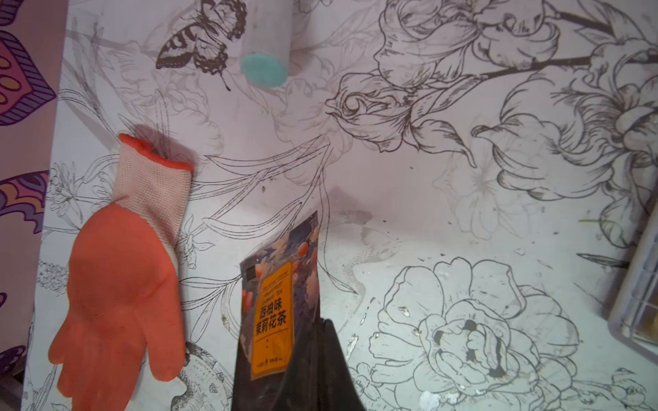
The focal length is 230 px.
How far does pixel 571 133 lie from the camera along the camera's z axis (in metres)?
0.118

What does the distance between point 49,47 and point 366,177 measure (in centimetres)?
29.7

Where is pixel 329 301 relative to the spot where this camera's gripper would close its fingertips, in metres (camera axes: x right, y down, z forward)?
(0.007, 0.012, 0.059)

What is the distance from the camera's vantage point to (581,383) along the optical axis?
12.5 centimetres

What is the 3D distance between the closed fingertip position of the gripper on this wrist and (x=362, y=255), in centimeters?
6.2

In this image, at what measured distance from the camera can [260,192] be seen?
0.161 metres

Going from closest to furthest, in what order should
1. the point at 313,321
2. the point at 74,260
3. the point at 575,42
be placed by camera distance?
1. the point at 313,321
2. the point at 575,42
3. the point at 74,260

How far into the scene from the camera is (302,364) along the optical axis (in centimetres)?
6.9

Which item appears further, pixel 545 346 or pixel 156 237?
pixel 156 237

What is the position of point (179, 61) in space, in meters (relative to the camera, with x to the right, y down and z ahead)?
(-0.103, -0.096, 0.170)

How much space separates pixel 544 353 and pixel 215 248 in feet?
0.700

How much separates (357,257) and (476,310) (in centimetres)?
7.4

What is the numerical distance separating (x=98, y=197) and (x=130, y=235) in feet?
0.190

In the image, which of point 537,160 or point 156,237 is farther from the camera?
point 156,237

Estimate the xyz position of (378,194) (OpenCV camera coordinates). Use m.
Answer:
(0.037, -0.004, 0.143)

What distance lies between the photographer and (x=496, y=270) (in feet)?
0.429

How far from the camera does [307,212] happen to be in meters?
0.154

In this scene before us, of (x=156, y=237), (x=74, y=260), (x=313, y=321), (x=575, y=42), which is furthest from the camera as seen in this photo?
(x=74, y=260)

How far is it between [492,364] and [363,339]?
0.246 ft

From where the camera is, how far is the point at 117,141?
189mm

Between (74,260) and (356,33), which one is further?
(74,260)

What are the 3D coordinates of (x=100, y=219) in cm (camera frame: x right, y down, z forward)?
(-17.0, 1.3, 18.0)

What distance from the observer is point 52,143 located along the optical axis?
208 mm

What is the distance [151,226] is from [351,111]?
0.161 metres

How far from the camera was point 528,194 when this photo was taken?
0.409ft

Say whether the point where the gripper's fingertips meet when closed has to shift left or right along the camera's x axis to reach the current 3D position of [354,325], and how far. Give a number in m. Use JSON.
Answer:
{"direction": "right", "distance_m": 0.024}

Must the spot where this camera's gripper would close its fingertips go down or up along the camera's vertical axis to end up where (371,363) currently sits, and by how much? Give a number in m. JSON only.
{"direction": "down", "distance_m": 0.050}
